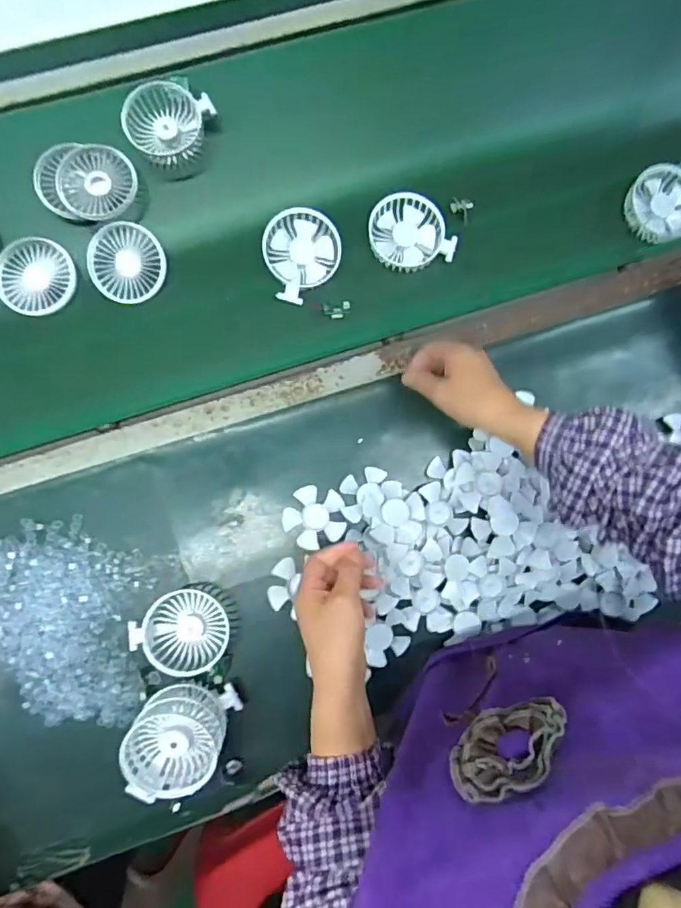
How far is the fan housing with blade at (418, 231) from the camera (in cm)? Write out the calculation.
Edges: (368, 237), (458, 238)
Physical span ≈ 10.7 cm
Apparent span = √((458 − 368)² + (238 − 237)²) = 90 px
Focal length ≈ 530 px
Distance = focal length × physical span ÷ apparent span = 530 × 10.7 ÷ 90 = 63.0 cm
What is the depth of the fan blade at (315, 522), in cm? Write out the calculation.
Edges: (282, 522), (347, 522)
Physical span ≈ 7.5 cm
Apparent span = 347 − 282 = 65 px
Distance = focal length × physical span ÷ apparent span = 530 × 7.5 ÷ 65 = 61.2 cm
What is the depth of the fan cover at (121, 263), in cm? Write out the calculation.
Edges: (127, 221), (128, 305)
Physical span ≈ 9.7 cm
Apparent span = √((128 − 127)² + (305 − 221)²) = 84 px
Distance = focal length × physical span ÷ apparent span = 530 × 9.7 ÷ 84 = 61.2 cm
